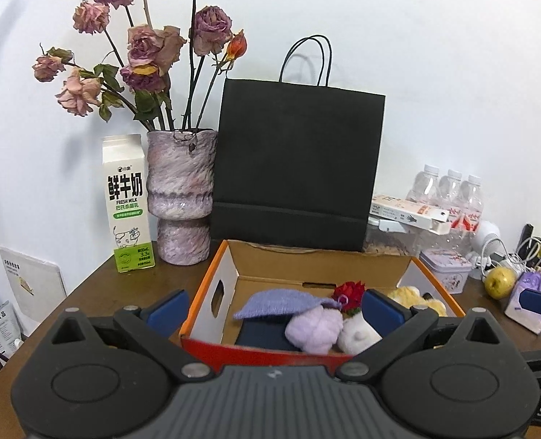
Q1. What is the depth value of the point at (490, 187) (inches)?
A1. 19.3 in

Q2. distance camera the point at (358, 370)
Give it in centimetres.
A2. 5.8 cm

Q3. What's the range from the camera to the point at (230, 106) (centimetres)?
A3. 39.0 cm

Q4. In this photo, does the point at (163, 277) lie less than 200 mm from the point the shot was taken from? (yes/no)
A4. no

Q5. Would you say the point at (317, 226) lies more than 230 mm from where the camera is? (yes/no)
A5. yes

